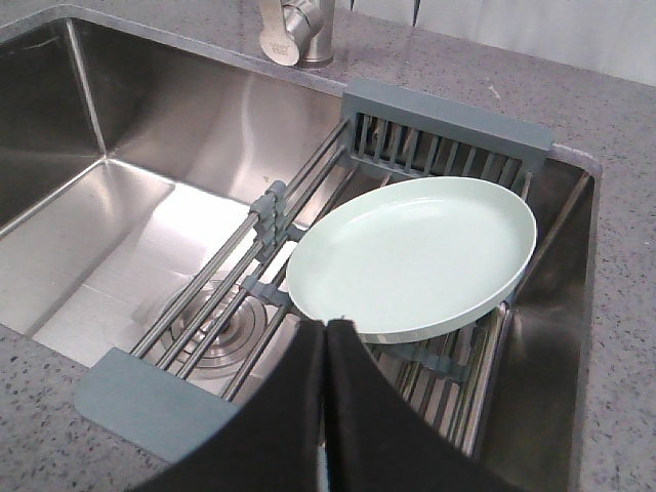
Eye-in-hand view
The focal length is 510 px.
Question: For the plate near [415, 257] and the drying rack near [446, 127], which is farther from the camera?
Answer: The drying rack, it's more distant.

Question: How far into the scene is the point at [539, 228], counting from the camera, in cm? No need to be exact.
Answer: Close to 46 centimeters.

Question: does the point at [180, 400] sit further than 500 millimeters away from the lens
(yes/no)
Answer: No.

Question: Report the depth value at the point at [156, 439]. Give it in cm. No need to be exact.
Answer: It's 23 centimeters away.

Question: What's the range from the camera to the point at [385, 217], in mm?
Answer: Looks like 435 millimeters.

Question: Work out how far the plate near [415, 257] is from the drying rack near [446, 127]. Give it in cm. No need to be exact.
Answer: Just about 14 centimeters.

